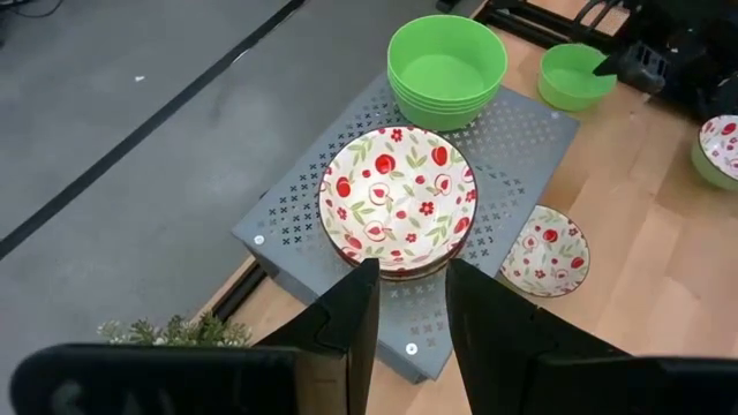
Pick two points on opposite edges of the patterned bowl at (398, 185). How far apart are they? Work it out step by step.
True size ≈ 12.1 cm
Edges: (323, 176), (471, 225)
Size in pixels = √((471 − 323)² + (225 − 176)²) = 156 px
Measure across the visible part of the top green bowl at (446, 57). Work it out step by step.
True size ≈ 12.3 cm
Edges: (388, 59), (506, 59)
Size in pixels = 506 − 388 = 118 px
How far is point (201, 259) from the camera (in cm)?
138.1
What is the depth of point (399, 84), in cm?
36.4
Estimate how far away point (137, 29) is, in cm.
194.4
